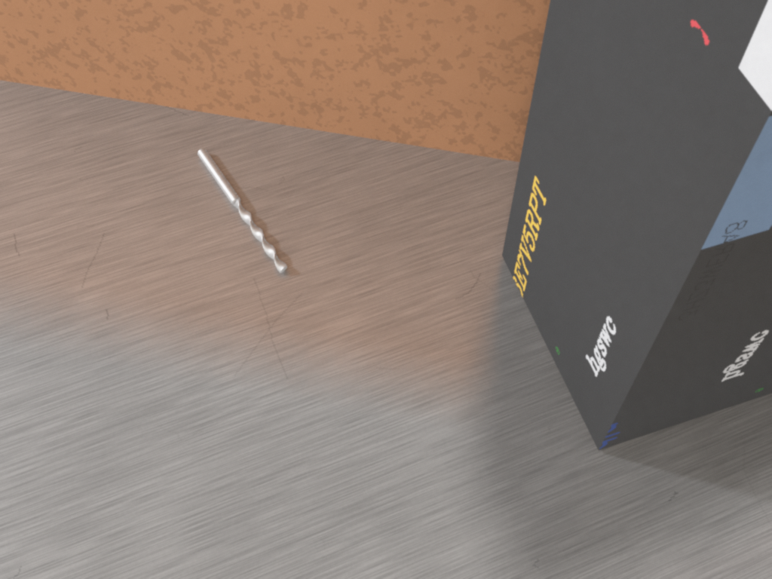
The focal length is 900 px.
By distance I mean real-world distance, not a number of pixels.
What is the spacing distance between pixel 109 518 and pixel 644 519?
0.440 feet

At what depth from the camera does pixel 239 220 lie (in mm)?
276

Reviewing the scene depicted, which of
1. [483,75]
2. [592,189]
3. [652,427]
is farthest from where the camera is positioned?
[483,75]

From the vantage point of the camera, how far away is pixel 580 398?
0.237 m

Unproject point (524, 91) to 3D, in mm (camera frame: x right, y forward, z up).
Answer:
(40, 263, 58)

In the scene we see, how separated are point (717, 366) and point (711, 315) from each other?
0.103 feet

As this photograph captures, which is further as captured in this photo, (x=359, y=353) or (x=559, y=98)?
(x=359, y=353)

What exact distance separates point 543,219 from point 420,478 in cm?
7.3

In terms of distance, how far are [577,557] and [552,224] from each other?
82 millimetres

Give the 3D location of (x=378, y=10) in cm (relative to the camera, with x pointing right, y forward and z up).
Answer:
(-0.2, 24.9, 7.7)

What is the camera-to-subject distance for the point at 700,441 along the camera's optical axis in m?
0.237

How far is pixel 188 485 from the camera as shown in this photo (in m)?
0.230

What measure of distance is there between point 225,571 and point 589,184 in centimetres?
12.6

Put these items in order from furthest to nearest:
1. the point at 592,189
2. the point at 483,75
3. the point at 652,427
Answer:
the point at 483,75 → the point at 652,427 → the point at 592,189

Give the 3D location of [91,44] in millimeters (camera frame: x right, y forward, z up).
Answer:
(-93, 284, 77)

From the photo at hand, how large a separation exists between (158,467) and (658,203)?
5.57 inches

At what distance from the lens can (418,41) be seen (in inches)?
10.06

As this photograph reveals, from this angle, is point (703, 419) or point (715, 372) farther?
point (703, 419)

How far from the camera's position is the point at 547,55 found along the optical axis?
198 mm

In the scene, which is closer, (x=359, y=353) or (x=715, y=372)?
(x=715, y=372)

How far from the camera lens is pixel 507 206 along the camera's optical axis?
27.9cm

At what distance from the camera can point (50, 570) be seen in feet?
0.717

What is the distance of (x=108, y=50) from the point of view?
0.285 metres
